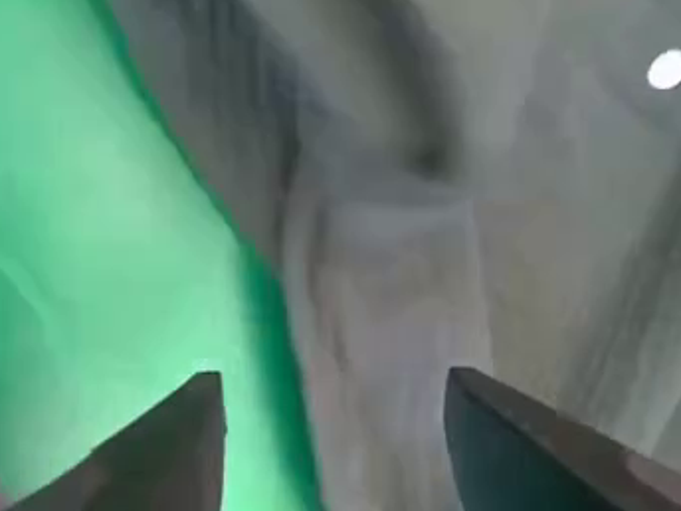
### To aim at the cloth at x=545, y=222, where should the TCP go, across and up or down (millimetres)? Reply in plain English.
The offset is 89 millimeters right and 1 millimeter up.

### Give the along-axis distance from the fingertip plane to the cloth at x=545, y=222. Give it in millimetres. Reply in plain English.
About 135 millimeters, forward only.

